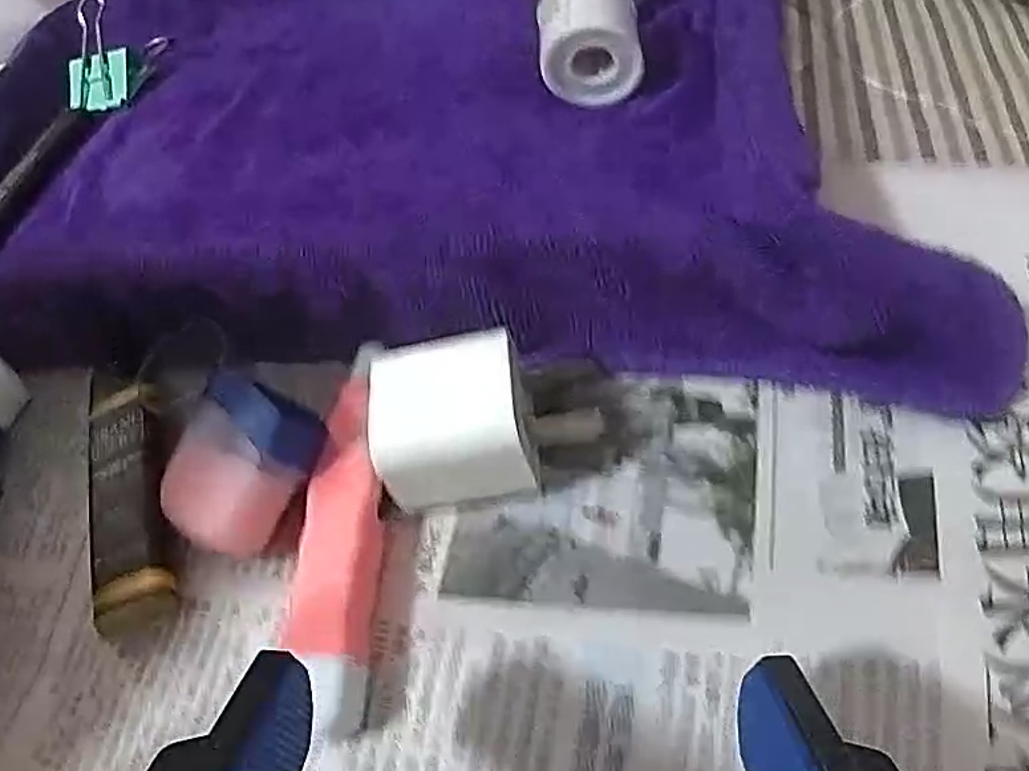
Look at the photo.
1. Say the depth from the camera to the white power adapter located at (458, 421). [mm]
About 149 mm
